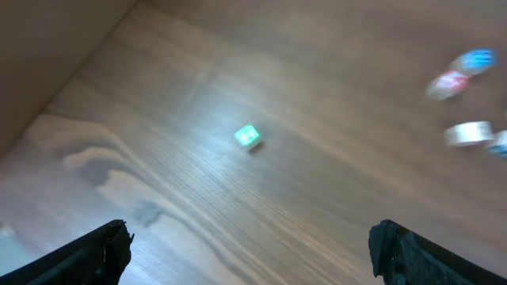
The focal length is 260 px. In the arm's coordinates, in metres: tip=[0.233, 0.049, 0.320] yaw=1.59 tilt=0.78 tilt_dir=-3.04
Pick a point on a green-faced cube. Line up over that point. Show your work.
Green-faced cube: at (247, 135)
Where the gripper would land: (270, 229)
Error right in the picture ≈ -0.035 m
Error up in the picture ≈ 0.149 m
Picture right, in the arm's axes = (cos(yaw), sin(yaw)) = (cos(1.59), sin(1.59)) = (-0.019, 1.000)
Picture up, in the arm's axes = (-sin(yaw), cos(yaw)) = (-1.000, -0.019)
Move = error right · picture right + error up · picture up = -0.035 · (-0.019, 1.000) + 0.149 · (-1.000, -0.019) = (-0.148, -0.038) m
Target = tip + move = (0.233, 0.049) + (-0.148, -0.038) = (0.085, 0.011) m
Distance to move = √((-0.148)² + (-0.038)²) = 0.153 m
Lined up to begin with (within 0.02 m)? 0.153 ≥ 0.02, so no
